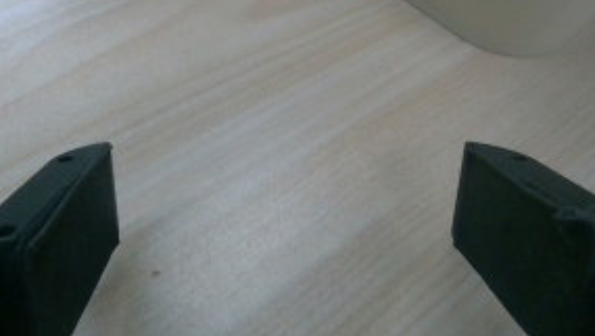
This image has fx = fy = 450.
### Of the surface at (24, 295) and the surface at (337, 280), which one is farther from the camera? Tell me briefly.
The surface at (337, 280), by depth.

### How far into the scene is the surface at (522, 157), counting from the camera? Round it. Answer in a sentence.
The depth is 9 centimetres.

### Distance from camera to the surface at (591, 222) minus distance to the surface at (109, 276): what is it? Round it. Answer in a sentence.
My estimate is -4 centimetres.

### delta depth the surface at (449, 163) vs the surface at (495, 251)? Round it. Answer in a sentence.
That's about 5 centimetres.

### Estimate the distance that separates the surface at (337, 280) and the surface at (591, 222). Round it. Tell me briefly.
Just about 6 centimetres.

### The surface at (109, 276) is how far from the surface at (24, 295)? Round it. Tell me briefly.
Around 5 centimetres, point to point.

